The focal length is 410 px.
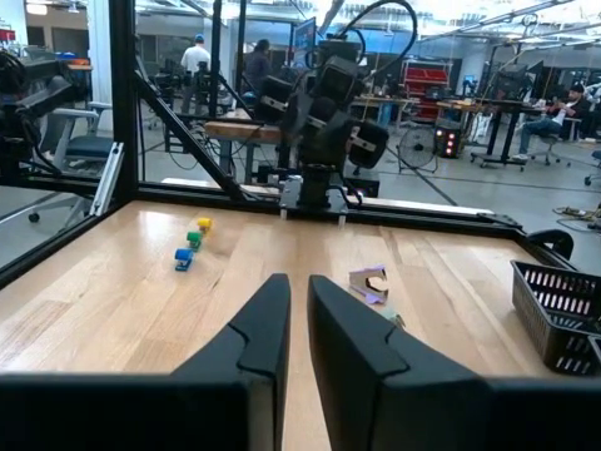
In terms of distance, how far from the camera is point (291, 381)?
34.6 cm

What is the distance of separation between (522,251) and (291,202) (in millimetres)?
401

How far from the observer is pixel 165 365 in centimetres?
34.3

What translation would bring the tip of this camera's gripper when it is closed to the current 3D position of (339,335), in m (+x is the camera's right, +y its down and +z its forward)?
(0.007, 0.003, -0.031)

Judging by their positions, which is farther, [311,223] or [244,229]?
[311,223]

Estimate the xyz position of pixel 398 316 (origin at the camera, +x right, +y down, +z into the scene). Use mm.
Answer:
(108, 101, 465)

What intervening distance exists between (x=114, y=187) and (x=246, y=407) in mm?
775

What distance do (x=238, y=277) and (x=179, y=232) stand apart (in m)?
0.176

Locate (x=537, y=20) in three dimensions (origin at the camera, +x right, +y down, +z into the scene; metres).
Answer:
(2.321, -2.014, 4.193)

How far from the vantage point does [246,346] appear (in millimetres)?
66

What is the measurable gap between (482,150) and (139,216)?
5048 millimetres

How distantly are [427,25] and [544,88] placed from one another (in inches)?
58.15

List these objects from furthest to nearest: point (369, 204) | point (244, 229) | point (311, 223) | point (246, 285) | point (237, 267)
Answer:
1. point (369, 204)
2. point (311, 223)
3. point (244, 229)
4. point (237, 267)
5. point (246, 285)

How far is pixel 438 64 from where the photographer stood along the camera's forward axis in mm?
4445

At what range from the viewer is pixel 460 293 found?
0.541 metres

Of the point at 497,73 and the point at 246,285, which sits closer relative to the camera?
the point at 246,285

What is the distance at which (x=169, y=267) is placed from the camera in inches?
20.26

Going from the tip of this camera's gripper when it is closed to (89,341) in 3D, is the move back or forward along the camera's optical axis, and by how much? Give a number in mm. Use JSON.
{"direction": "forward", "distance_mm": 249}

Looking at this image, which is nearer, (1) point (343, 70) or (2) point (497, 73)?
(1) point (343, 70)

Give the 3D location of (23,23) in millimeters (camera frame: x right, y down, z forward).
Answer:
(-2497, -1826, 3410)

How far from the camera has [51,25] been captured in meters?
3.624

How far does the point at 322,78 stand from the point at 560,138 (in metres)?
5.246

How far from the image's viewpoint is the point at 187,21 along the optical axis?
11.315 feet

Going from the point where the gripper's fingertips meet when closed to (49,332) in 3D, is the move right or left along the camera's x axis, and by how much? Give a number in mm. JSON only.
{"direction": "left", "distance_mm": 238}

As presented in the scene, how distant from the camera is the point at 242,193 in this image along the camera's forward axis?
0.761m

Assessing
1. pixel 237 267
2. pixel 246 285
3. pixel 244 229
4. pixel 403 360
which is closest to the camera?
pixel 403 360

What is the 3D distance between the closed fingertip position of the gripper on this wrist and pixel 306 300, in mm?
377
